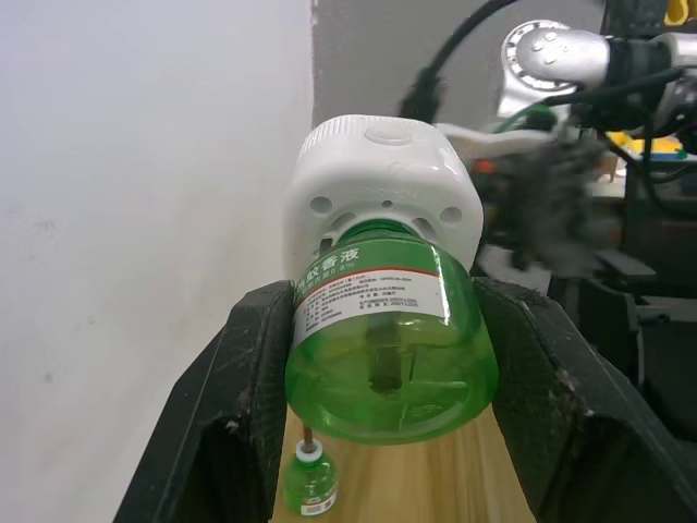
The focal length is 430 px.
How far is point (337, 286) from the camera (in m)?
0.082
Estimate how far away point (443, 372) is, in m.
0.078
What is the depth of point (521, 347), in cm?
7.3
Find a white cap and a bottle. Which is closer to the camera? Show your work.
White cap: pixel (318, 454), depth ≈ 32.2 cm
Bottle: pixel (390, 365), depth ≈ 7.7 cm
Depths: 7.7 < 32.2
Closer: bottle
